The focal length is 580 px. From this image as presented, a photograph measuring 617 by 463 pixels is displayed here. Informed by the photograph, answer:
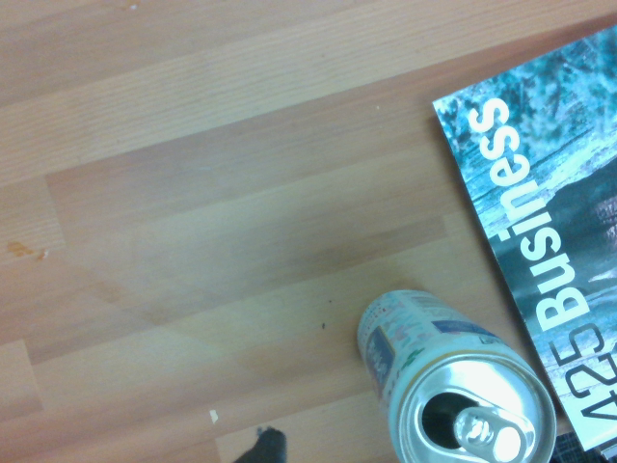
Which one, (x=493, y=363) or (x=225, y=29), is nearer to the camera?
(x=493, y=363)

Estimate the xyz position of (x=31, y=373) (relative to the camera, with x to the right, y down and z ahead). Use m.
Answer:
(-0.158, 0.084, 0.335)

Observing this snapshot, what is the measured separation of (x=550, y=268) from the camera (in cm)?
33.1

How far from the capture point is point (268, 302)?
0.340 m

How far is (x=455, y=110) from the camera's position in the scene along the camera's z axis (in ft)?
1.073

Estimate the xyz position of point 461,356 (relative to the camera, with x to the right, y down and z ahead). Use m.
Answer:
(0.051, 0.044, 0.199)

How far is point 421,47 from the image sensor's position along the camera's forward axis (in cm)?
34.3

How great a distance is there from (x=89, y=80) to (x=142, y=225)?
0.088 m

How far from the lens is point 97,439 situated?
1.106 feet

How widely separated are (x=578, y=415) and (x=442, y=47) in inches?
8.80

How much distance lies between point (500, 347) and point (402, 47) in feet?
0.664

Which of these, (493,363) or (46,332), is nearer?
(493,363)

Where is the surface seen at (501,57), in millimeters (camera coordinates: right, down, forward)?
(112, -98, 343)

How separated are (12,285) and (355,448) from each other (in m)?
0.217

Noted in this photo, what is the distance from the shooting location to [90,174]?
0.337 meters

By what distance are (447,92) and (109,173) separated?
20.1 centimetres

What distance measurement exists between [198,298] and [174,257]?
0.028 m

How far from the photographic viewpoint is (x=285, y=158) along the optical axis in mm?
340

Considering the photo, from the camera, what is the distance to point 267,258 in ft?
1.116

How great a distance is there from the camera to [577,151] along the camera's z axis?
0.329m

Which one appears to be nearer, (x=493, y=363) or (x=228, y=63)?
(x=493, y=363)
